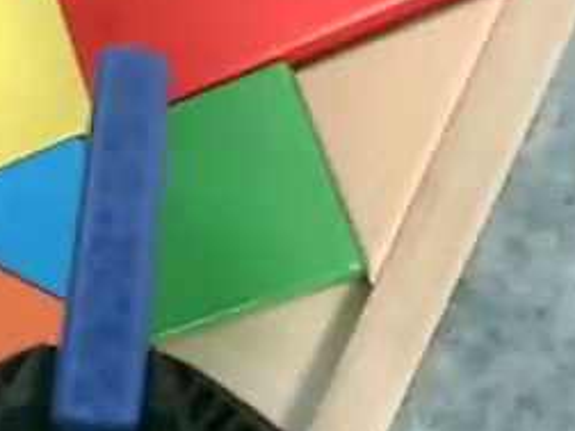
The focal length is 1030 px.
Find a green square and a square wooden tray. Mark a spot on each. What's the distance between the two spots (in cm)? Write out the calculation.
Green square: at (254, 222), depth ≈ 15.6 cm
Square wooden tray: at (420, 108), depth ≈ 15.3 cm
Gap across the image ≈ 3.0 cm
Depth gap = 15.6 - 15.3 = 0.3 cm
Straight-line distance = √(gap across the image² + depth gap²) = √(3.0² + 0.3²) = 3.0 cm
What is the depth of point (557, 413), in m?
0.15
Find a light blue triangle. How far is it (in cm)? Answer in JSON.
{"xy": [10, 215], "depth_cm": 17.0}
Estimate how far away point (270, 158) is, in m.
0.16
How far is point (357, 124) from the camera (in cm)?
15.5
